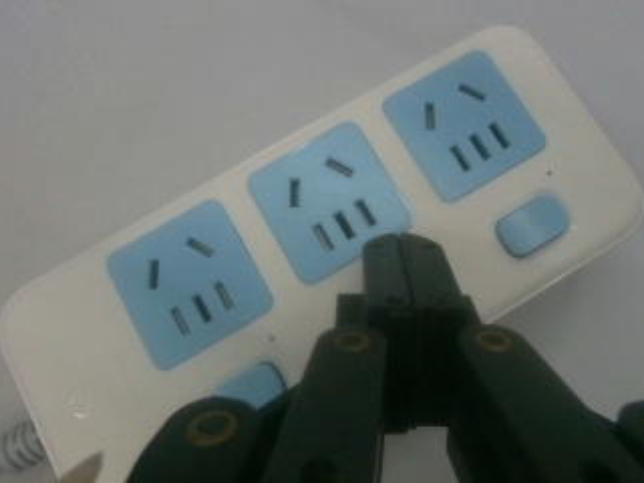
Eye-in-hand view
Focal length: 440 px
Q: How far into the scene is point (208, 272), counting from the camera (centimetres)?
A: 11.5
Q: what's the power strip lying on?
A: a plain, pale grey surface
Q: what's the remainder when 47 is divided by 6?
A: The remainder is 5, since 6 times 7 is 42.
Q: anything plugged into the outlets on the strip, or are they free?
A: All three visible outlet panels are empty.
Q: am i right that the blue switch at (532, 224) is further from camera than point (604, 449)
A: yes
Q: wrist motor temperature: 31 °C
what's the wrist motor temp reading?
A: 31 °C
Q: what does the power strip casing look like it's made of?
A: hard plastic
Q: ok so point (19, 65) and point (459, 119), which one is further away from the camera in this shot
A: point (19, 65)
